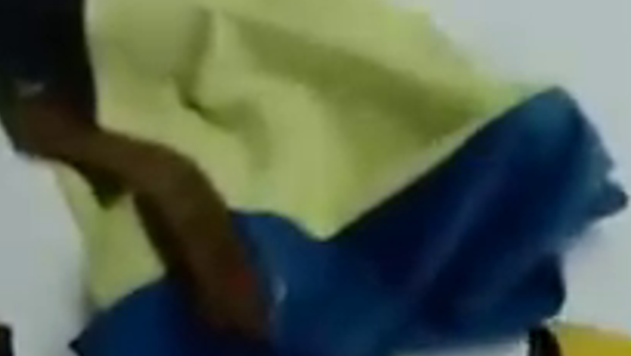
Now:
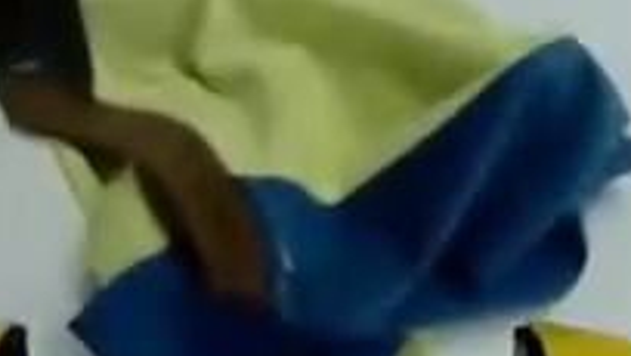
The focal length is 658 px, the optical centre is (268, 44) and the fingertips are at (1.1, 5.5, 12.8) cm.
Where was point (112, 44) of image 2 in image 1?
[117, 74]
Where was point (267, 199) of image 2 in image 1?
[262, 233]
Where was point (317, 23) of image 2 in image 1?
[315, 61]
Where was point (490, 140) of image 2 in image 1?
[477, 183]
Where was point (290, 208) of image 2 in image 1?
[284, 241]
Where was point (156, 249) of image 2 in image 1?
[154, 276]
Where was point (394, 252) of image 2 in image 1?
[381, 287]
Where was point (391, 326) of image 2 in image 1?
out of view
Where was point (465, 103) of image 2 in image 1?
[456, 147]
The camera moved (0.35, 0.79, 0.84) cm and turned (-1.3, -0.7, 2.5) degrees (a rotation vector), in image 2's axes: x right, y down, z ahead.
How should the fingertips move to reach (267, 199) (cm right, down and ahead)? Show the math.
Same point in image 1: (262, 233)
Lens distortion: too large to triangulate
Depth ≈ 18.7 cm
Right of the camera = (x − centre x) × depth / focal length = (267 − 268) × 18.7 / 658 = 0.0 cm
Down from the camera = (y − centre y) × depth / focal length = (199 − 44) × 18.7 / 658 = 4.4 cm
Offset = (right, down, depth) − fingertips = (0.0, 4.4, 18.7) − (1.1, 5.5, 12.8) = (-1.1, -1.1, 5.9) cm
Is that point where the fingertips would close? no
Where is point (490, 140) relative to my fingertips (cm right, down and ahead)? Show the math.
Same point in image 1: (477, 183)
Lens distortion: too large to triangulate
Depth ≈ 18.9 cm
Right of the camera ≈ 6.7 cm
Down from the camera ≈ 2.9 cm
Offset = (right, down, depth) − fingertips = (6.7, 2.9, 18.9) − (1.1, 5.5, 12.8) = (5.6, -2.6, 6.1) cm
Is that point where the fingertips would close? no
